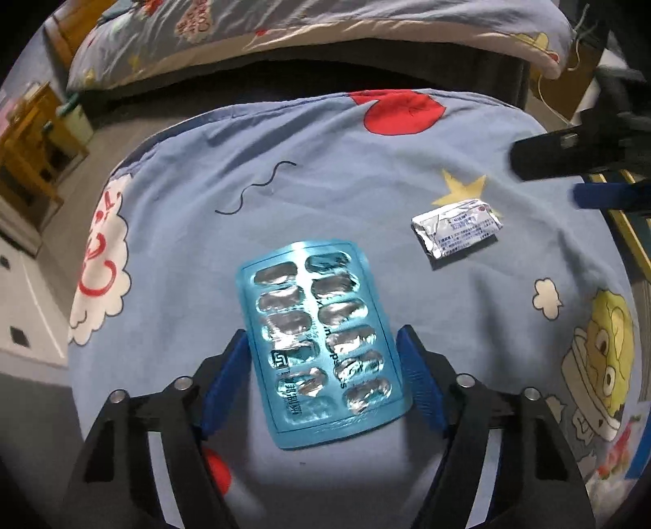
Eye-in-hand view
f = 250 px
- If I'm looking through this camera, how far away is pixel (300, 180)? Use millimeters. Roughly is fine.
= 155
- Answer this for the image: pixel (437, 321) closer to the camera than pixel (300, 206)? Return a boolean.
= True
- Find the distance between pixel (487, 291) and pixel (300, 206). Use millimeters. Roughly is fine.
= 124
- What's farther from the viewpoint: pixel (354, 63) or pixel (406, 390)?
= pixel (354, 63)
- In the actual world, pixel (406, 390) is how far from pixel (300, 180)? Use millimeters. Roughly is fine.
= 136
